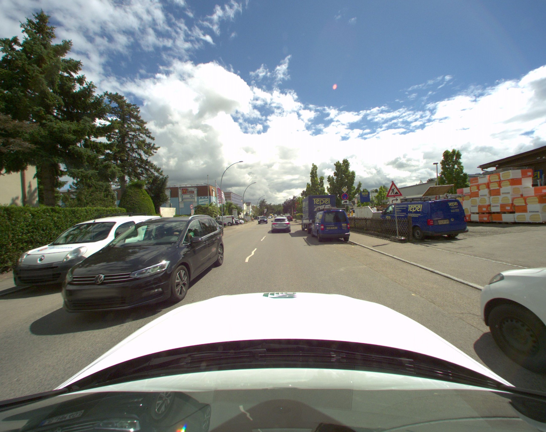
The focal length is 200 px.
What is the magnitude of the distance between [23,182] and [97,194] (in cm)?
1981

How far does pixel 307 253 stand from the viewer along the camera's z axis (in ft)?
27.7

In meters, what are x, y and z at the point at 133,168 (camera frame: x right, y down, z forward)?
(-11.60, -3.71, 16.50)

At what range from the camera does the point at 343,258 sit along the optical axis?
7.04 m

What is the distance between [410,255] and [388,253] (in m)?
0.70

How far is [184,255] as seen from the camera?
437 centimetres

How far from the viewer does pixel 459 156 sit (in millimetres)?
29560

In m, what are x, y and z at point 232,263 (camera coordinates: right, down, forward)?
(-1.47, 1.61, 6.80)

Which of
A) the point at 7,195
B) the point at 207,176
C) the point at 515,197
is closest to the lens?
the point at 515,197

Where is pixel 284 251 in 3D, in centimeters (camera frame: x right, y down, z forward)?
(35, 157, 893)

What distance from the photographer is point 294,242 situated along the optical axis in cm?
1202

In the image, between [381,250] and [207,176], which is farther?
[207,176]

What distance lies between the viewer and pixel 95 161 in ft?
34.5

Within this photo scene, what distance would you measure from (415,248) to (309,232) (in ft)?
30.7

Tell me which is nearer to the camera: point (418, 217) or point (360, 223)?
point (418, 217)

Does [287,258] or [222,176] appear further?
[222,176]

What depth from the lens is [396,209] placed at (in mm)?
12249

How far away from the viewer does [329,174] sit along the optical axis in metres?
32.0

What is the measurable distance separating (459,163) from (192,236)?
3915cm

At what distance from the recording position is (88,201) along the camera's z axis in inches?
1233

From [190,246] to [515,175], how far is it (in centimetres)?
1799

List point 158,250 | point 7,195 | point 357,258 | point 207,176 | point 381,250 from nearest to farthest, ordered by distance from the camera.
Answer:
point 158,250, point 357,258, point 381,250, point 7,195, point 207,176

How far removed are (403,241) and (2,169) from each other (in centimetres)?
1885
